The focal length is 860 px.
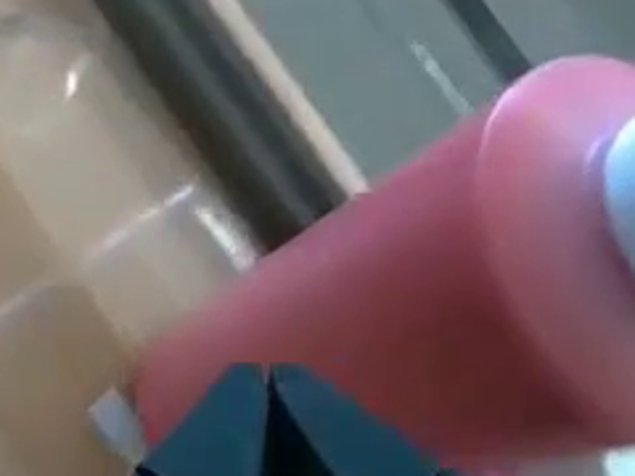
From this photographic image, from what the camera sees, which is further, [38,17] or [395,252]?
[38,17]

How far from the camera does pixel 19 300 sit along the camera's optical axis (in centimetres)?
20.8

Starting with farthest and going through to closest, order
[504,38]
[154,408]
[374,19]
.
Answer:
[504,38] > [374,19] > [154,408]

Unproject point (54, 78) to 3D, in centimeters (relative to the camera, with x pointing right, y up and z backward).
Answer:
(-7.3, 4.4, -23.2)

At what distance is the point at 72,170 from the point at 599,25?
1684 mm

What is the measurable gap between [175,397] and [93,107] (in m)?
0.091

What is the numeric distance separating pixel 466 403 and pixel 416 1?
1.503m

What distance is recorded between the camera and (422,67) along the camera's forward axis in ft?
4.920

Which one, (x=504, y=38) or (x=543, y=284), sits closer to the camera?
(x=543, y=284)

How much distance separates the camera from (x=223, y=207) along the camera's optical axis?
243mm

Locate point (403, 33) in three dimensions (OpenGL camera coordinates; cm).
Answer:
(14.0, 34.8, -150.5)

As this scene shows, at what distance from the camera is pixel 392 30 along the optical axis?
1497mm

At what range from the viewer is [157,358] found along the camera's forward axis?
0.663ft

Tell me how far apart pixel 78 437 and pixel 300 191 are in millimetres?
89

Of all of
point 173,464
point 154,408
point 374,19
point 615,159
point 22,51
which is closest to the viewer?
point 173,464

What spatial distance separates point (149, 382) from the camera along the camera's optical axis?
20.4 cm

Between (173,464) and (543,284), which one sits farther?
(543,284)

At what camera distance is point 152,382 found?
0.662ft

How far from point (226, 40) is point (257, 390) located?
163 mm

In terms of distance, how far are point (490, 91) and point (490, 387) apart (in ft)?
4.915

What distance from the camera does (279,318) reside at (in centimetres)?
14.7

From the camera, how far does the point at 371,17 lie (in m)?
1.485

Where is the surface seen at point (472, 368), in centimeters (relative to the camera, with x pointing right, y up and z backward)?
(1.9, -1.6, -11.0)
